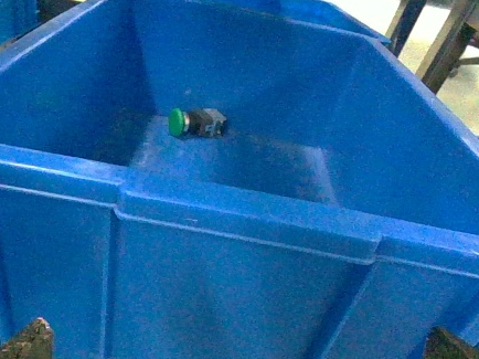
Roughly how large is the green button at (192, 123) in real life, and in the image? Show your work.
True size ≈ 8.1 cm
Endpoints: (168, 123), (225, 123)
Apparent size = 225 - 168 = 57 px
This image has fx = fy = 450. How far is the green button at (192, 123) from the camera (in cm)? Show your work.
Distance from the camera = focal length · true size / apparent size = 450 · 8.1 / 57 = 63.9 cm
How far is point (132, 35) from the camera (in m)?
0.611
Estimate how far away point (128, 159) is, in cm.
55.7
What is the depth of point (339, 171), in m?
0.560
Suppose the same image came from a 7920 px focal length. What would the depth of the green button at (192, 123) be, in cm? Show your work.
Distance from the camera = focal length · true size / apparent size = 7920 · 8.1 / 57 = 1125.5 cm
